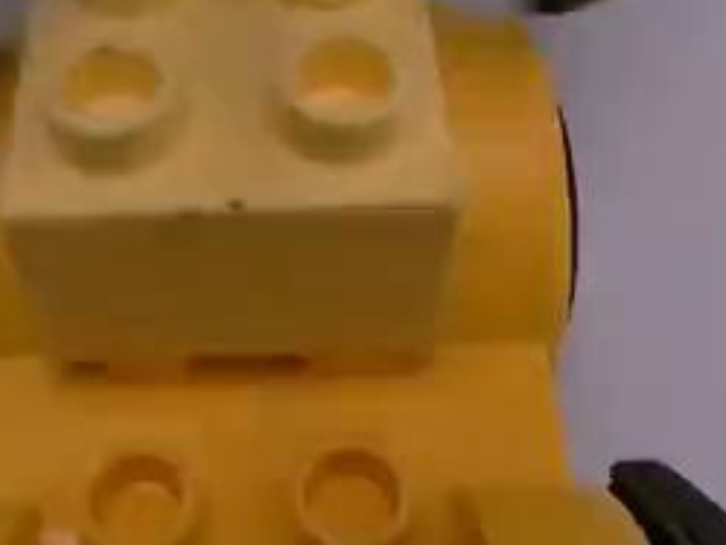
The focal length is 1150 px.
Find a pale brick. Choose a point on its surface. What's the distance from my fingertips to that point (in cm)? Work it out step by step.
Where the fingertips would meet: pixel (259, 537), depth ≈ 9.5 cm
Pale brick: pixel (234, 252), depth ≈ 8.1 cm
Forward = object depth - fingertip depth = 8.1 - 9.5 = -1.4 cm
Right of the fingertips ≈ -0.2 cm
Down from the fingertips ≈ -2.5 cm
Distance = sqrt(forward^2 + right^2 + down^2) = sqrt((-1.4)^2 + (-0.2)^2 + (-2.5)^2) = 2.9 cm
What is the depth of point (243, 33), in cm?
9.2
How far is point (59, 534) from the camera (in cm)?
8.6
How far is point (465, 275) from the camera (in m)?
0.10
